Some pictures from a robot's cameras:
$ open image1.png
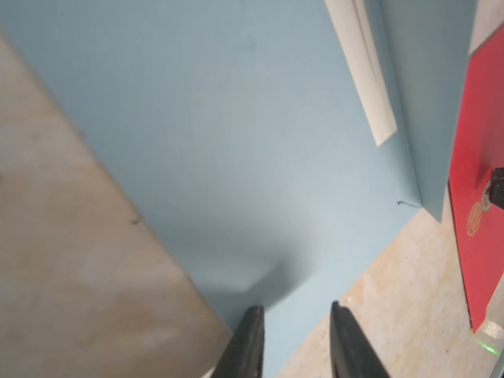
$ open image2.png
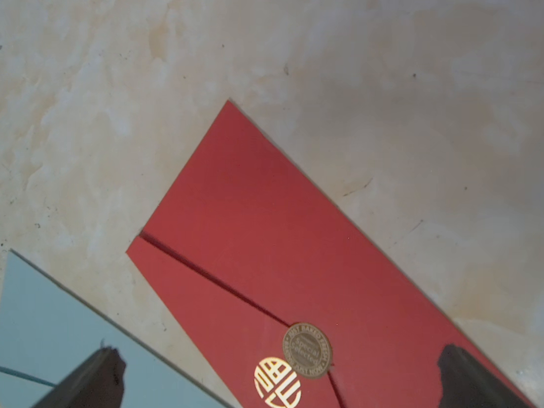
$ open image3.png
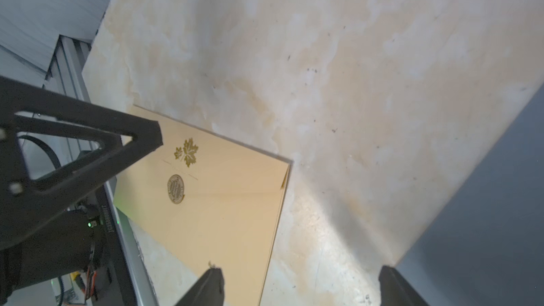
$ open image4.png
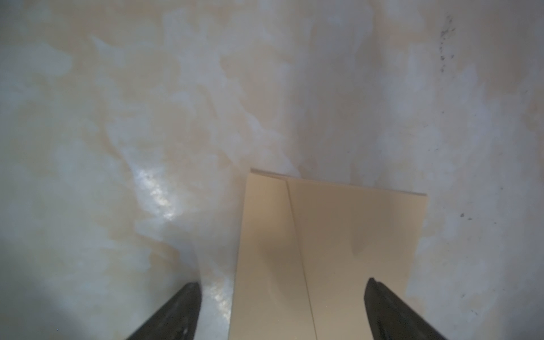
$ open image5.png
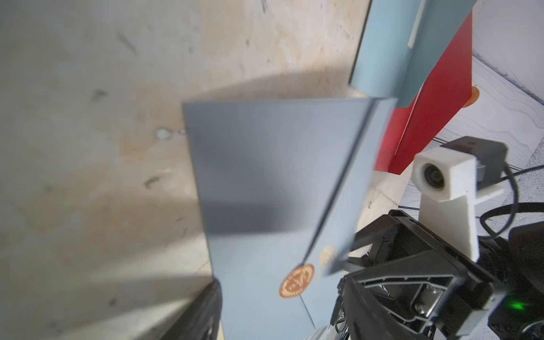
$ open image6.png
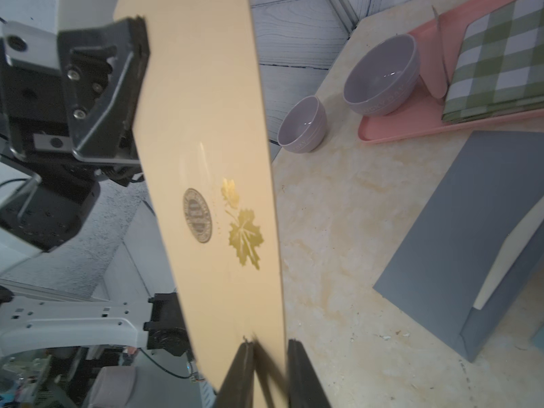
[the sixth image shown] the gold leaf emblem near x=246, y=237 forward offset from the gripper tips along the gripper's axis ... 1.0 cm
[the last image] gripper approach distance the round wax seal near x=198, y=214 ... 3.6 cm
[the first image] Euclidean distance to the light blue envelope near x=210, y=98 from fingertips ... 7.4 cm
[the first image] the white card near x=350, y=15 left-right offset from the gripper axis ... 2.1 cm to the right
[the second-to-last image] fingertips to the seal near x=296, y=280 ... 4.3 cm
